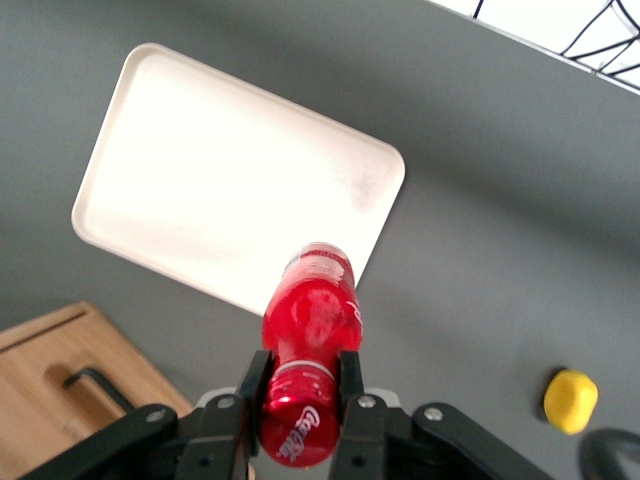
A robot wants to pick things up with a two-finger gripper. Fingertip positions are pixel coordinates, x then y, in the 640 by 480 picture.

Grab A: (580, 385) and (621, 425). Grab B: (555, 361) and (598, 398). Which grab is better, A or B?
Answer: B

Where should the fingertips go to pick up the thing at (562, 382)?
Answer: [[548, 424], [585, 370]]

